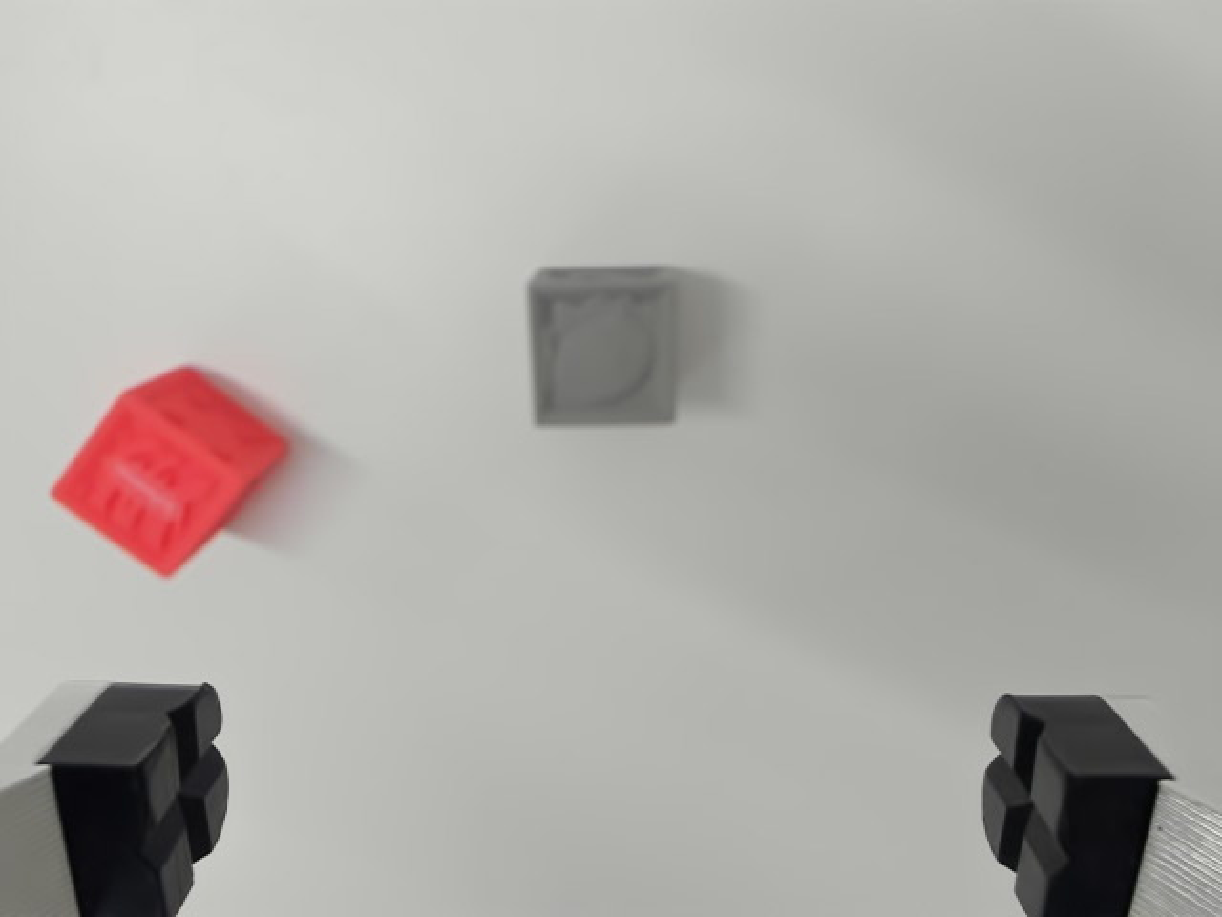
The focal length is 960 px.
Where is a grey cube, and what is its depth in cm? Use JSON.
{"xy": [600, 319], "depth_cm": 35.4}
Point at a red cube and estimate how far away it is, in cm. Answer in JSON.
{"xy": [176, 457], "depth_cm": 37.0}
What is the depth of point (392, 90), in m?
0.381
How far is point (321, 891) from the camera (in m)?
0.484
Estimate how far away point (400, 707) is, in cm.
45.6
